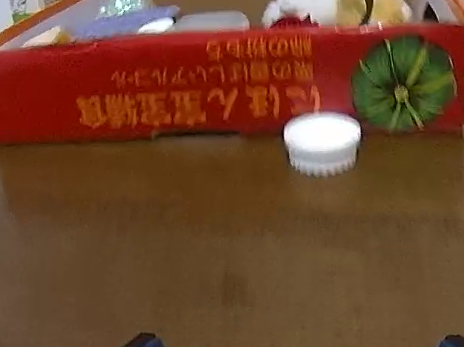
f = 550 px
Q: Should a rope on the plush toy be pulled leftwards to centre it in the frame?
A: Yes.
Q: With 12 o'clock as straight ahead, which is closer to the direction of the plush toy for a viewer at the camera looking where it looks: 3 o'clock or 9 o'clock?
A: 3 o'clock.
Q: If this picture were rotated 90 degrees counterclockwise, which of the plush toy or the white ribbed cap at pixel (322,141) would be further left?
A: The plush toy.
